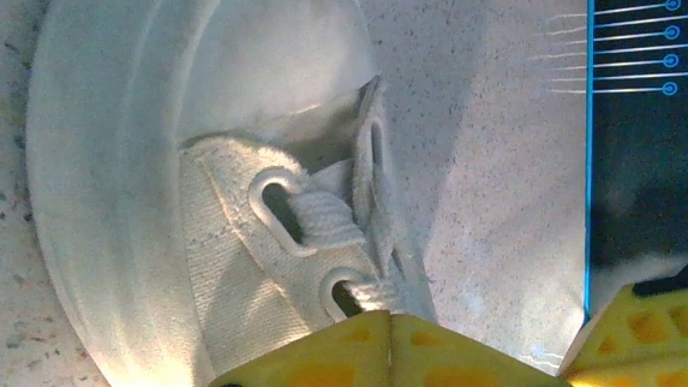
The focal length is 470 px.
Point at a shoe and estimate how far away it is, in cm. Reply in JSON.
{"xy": [214, 189], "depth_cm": 10.1}
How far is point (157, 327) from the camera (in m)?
0.103
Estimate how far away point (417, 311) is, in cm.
13.3
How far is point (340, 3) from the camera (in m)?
0.123
